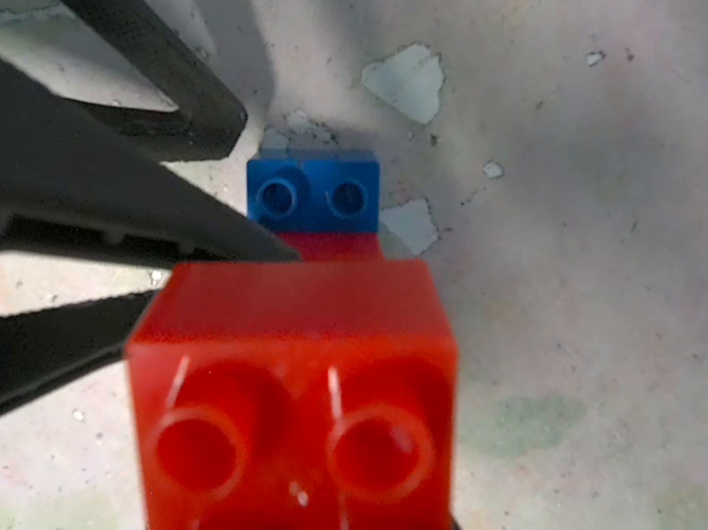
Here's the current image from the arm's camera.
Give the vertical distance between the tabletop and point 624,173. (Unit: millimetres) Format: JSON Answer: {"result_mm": 0}
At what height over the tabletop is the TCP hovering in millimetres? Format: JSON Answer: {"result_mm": 70}
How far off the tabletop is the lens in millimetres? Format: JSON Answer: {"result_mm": 155}
